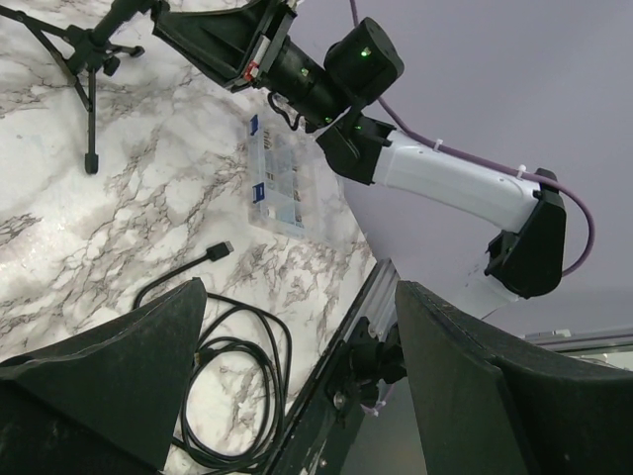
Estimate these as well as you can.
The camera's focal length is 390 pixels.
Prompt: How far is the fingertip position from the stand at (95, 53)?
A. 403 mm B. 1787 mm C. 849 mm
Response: A

